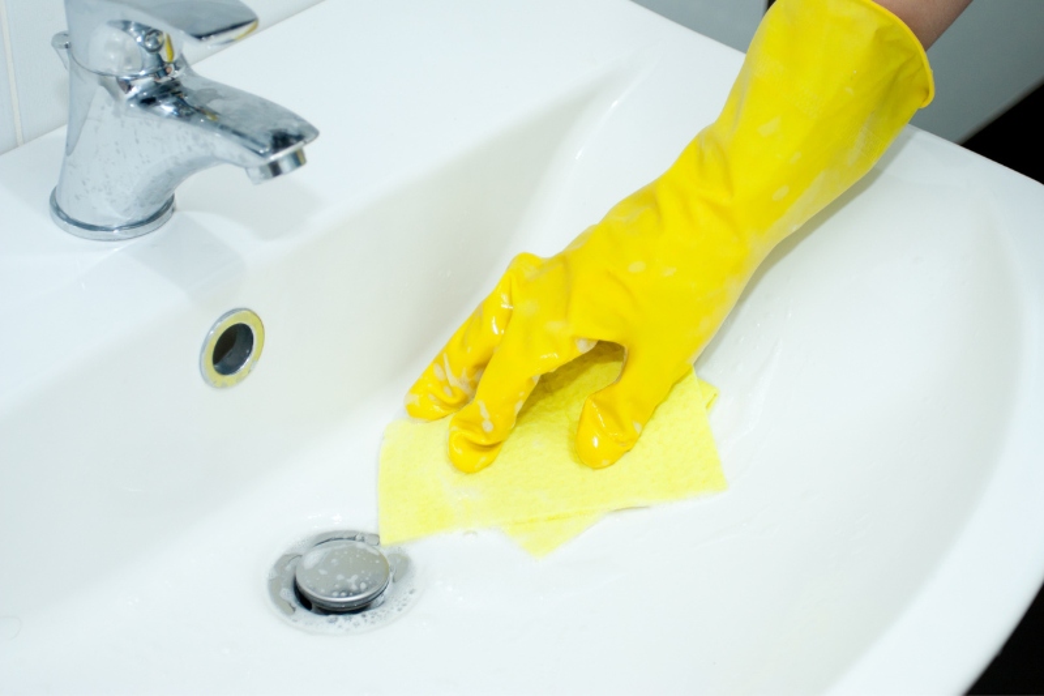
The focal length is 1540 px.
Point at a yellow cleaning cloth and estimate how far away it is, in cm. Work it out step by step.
Location: (548, 464)
Endpoints: (381, 498), (710, 432)
Apparent size = √((710 − 381)² + (498 − 432)²) = 336 px
True size ≈ 15.5 cm
Depth = focal length × true size / apparent size = 1540 × 15.5 / 336 = 71.0 cm
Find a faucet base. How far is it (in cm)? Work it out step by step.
Location: (110, 231)
Endpoints: (51, 218), (165, 223)
Apparent size = √((165 − 51)² + (223 − 218)²) = 114 px
True size ≈ 4.8 cm
Depth = focal length × true size / apparent size = 1540 × 4.8 / 114 = 64.8 cm
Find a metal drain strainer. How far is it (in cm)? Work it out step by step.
Location: (341, 583)
Endpoints: (269, 585), (413, 581)
Apparent size = √((413 − 269)² + (585 − 581)²) = 144 px
True size ≈ 6.3 cm
Depth = focal length × true size / apparent size = 1540 × 6.3 / 144 = 67.4 cm
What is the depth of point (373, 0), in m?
0.81
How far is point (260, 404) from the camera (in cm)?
69.3
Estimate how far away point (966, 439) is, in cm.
64.7
